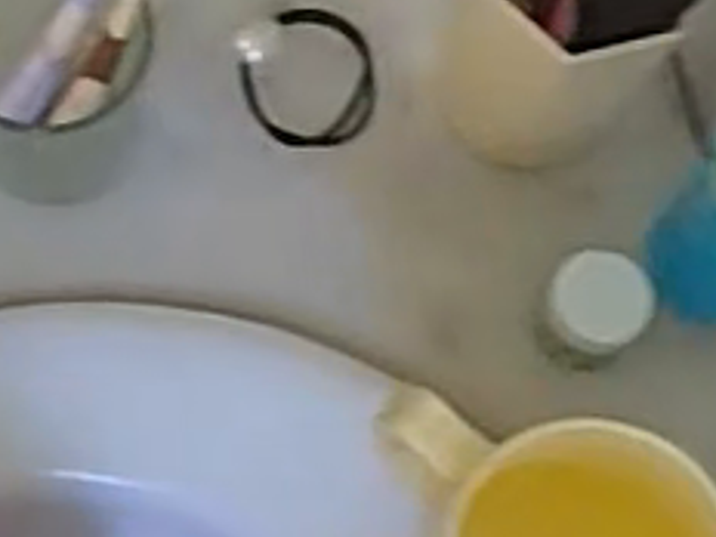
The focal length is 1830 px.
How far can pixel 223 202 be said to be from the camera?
67.6cm

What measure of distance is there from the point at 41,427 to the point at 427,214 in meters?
0.163

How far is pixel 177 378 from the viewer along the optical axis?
654 millimetres

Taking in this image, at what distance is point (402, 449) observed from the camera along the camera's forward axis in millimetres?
555

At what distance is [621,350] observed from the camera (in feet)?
2.188

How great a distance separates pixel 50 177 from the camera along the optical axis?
2.187 feet

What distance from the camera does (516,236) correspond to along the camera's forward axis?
68.8 centimetres

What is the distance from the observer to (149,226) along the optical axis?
66.9 cm

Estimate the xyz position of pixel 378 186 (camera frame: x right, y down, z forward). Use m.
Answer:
(0.007, -0.031, 0.688)

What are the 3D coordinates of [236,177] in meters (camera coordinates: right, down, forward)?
(-0.045, -0.034, 0.679)

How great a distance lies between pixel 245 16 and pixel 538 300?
0.154m

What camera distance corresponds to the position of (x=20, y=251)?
26.09 inches

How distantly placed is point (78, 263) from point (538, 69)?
0.605ft

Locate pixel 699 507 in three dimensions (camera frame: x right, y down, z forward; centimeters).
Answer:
(9.7, 6.8, 53.7)

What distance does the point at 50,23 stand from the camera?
24.79 inches

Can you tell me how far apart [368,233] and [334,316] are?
0.114 feet

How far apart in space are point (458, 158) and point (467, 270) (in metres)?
0.045

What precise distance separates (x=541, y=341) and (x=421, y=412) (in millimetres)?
129
